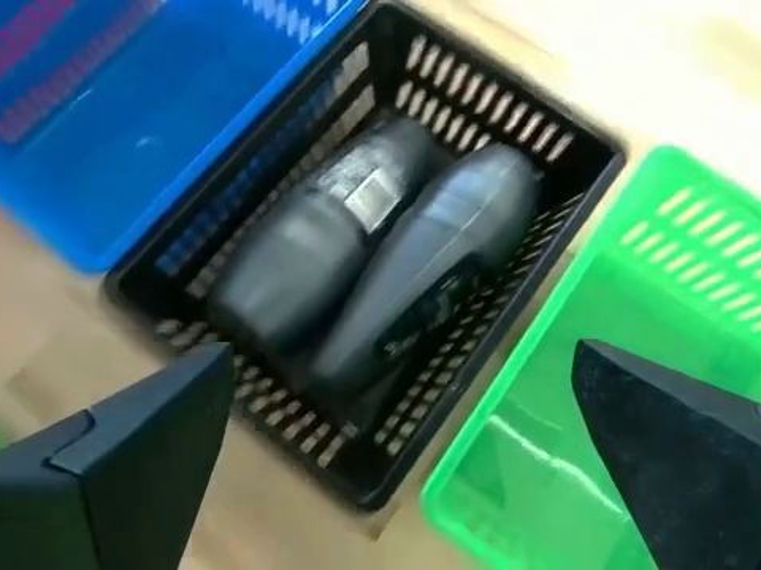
> you're the gripper. is the black basket located at (386, 474) less than 1 inch from your fingertips? (yes/no)
no
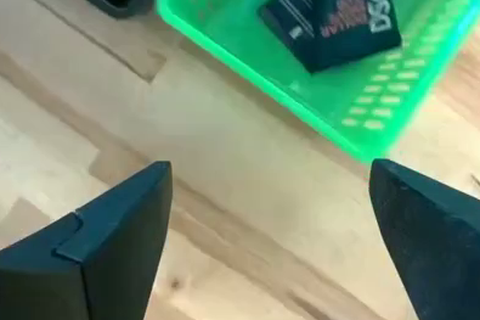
> you're the gripper. is the green basket located at (356, 124) less than 2 inches from your fingertips? (yes/no)
no
